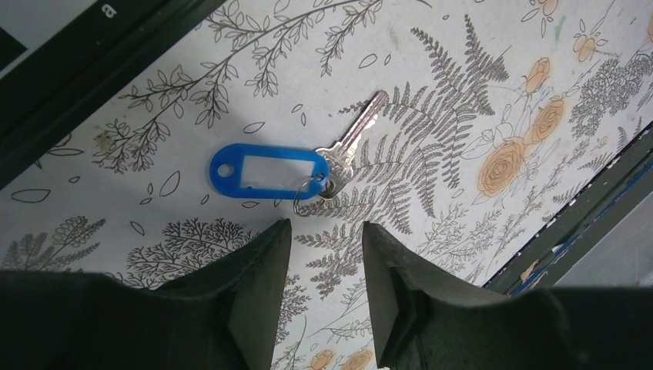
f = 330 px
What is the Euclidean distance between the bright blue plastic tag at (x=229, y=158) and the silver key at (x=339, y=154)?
4.8 cm.
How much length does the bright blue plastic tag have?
5.0 cm.
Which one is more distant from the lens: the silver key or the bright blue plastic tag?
The silver key.
